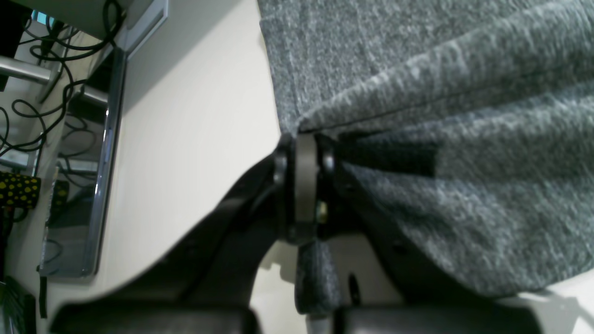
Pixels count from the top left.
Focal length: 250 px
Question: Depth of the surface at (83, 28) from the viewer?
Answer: 18.7in

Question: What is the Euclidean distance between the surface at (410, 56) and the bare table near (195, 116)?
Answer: 8.1in

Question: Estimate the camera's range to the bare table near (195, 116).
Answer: 10.0in

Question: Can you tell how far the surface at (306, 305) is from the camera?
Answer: 4.8in

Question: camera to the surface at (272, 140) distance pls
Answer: 7.1in

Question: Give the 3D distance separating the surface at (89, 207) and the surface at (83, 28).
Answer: 14.5in

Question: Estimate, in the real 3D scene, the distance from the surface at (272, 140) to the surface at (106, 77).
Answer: 16.4in

